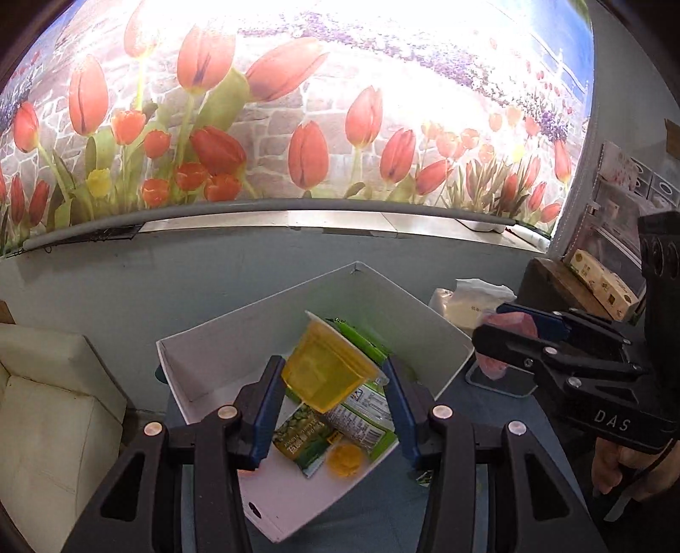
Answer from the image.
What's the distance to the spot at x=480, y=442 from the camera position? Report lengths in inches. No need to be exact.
3
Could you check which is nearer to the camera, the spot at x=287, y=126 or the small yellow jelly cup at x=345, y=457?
small yellow jelly cup at x=345, y=457
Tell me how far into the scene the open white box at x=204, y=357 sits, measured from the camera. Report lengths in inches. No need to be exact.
10
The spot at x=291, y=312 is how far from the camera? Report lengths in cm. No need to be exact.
33
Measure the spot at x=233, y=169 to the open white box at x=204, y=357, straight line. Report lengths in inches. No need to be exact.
10
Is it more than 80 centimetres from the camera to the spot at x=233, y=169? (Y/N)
N
